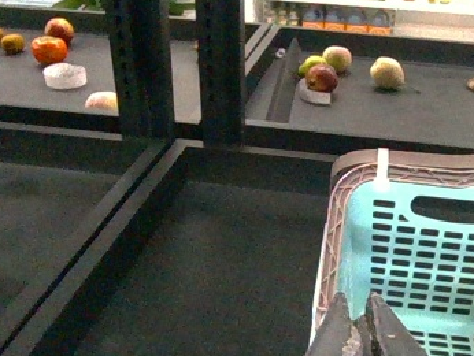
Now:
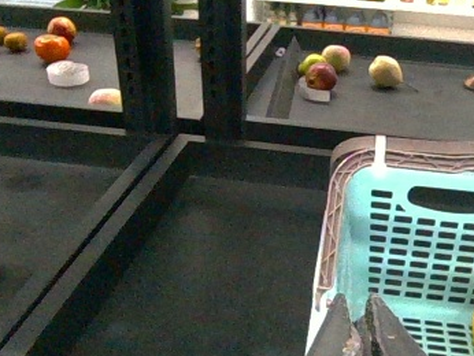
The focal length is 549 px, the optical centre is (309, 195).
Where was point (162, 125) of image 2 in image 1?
[159, 129]
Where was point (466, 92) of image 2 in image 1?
[469, 94]
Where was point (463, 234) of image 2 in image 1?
[468, 245]
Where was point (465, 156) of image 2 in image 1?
[471, 171]
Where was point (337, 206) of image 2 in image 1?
[338, 222]
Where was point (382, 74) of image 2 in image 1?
[384, 75]
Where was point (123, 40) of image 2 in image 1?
[119, 41]
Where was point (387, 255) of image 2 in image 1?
[389, 266]
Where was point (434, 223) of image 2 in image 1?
[438, 234]
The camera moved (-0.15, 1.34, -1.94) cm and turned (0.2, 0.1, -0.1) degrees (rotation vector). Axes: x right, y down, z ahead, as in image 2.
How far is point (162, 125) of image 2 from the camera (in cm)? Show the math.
Same point in image 1: (159, 129)
Lens distortion: small
Corrected for the turn = (159, 129) rotated by (-0.2, -0.1, 0.1) degrees = (158, 131)
Parallax in y = 131 − 125 = 6 px, too small to triangulate
Depth ≈ 99.3 cm
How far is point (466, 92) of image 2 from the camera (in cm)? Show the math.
Same point in image 1: (469, 94)
Lens distortion: small
Corrected for the turn = (469, 94) rotated by (-0.2, -0.1, 0.1) degrees = (468, 96)
Parallax in y = 96 − 92 = 4 px, too small to triangulate
Depth ≈ 145.4 cm
